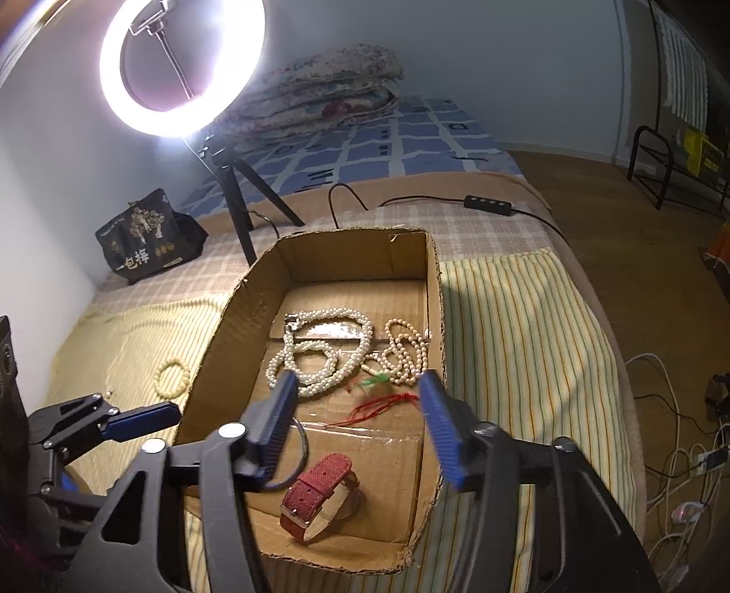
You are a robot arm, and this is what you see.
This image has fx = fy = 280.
- How far does the point at (578, 362) lie from the point of view of this shot?
A: 9 centimetres B: 18 centimetres C: 79 centimetres D: 38 centimetres
- B
- What distance separates the point at (440, 116) from the camera?
A: 276 centimetres B: 499 centimetres C: 85 centimetres D: 153 centimetres
- C
- Depth order question: does the point at (310, 78) come after the point at (499, 451) going away from the camera?
A: Yes B: No
- A
- Depth of the point at (277, 514) from the viewer?
A: 16 centimetres B: 31 centimetres
- A
- which is deeper the point at (137, 257) or the point at (401, 100)
A: the point at (137, 257) B: the point at (401, 100)
- B
